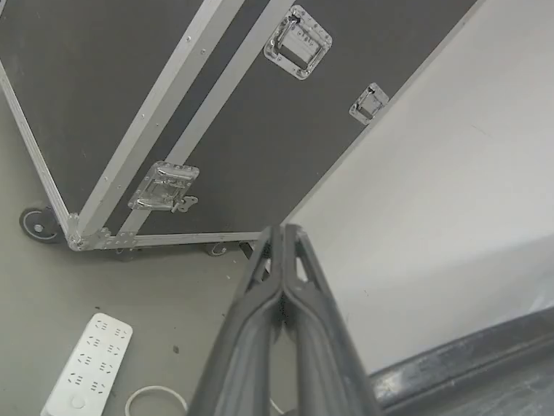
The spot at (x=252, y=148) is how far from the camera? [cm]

roughly 93.4 cm

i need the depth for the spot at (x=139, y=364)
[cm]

roughly 81.2 cm

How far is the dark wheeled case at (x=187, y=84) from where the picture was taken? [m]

roughly 0.681 m

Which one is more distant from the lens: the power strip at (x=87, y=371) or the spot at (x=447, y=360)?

the power strip at (x=87, y=371)

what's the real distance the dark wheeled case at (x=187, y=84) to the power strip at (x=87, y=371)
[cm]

roughly 59.8 cm

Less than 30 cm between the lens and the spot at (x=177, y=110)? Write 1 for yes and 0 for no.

0

